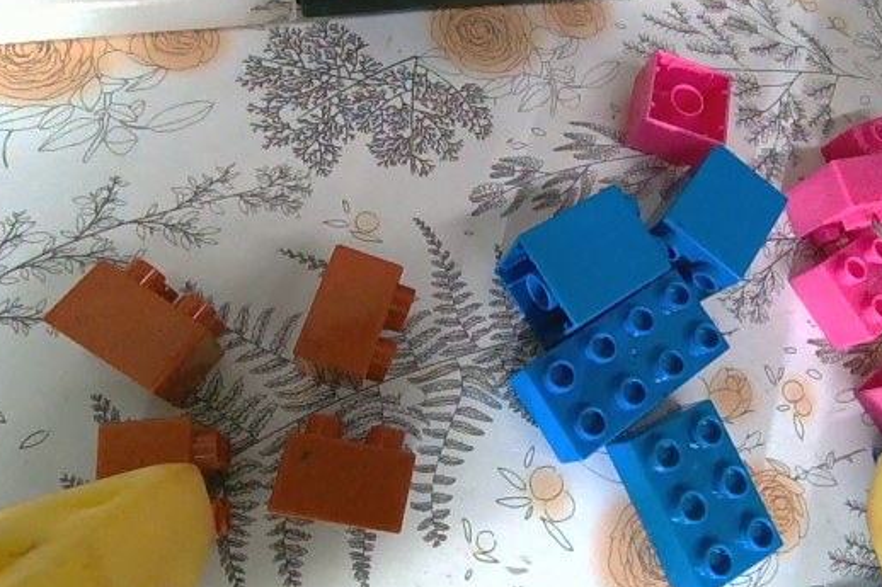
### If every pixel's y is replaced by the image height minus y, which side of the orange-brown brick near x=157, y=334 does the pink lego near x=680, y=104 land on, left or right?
right

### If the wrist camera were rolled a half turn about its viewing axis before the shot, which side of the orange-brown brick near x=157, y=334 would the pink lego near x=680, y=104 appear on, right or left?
left

